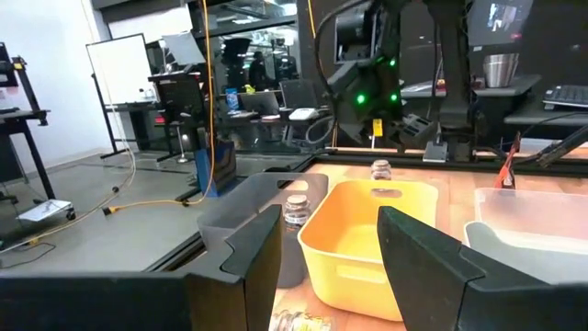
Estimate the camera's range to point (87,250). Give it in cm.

Approximately 217.5cm

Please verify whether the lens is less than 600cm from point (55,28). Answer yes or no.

Yes

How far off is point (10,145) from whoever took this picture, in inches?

Approximately 115.7in

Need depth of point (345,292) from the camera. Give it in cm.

Approximately 29.9cm

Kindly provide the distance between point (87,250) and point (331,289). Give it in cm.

Approximately 249.4cm

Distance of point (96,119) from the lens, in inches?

Approximately 168.1in

